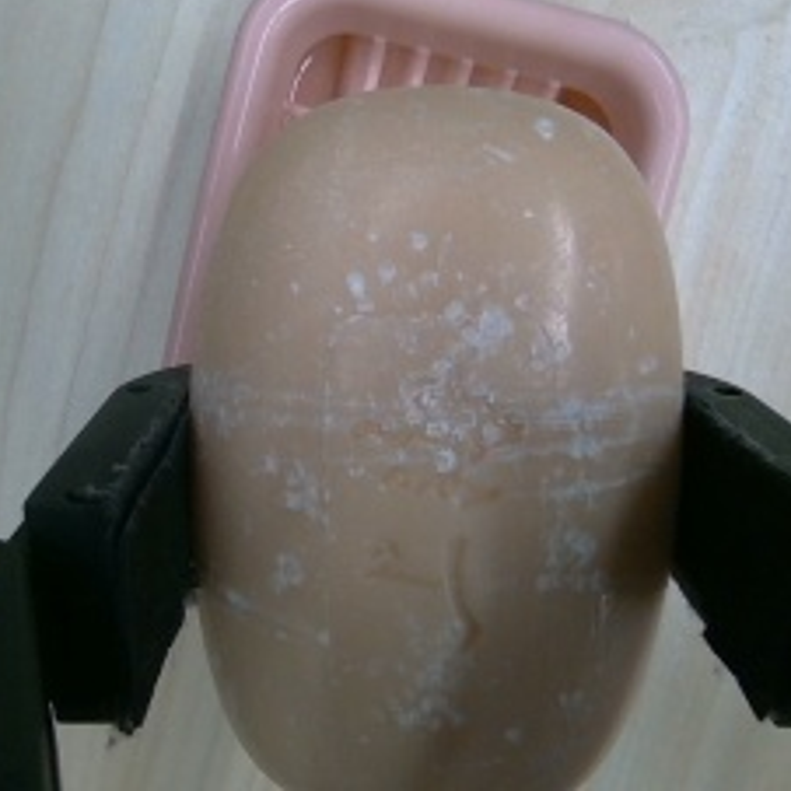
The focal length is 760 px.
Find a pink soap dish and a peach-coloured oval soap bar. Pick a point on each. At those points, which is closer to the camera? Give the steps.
Pink soap dish: at (358, 26), depth ≈ 13.7 cm
Peach-coloured oval soap bar: at (435, 351), depth ≈ 7.3 cm
Comparison: 7.3 < 13.7
Answer: peach-coloured oval soap bar
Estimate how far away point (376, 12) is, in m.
0.13
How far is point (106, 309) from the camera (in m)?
0.17
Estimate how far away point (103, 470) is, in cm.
7.1
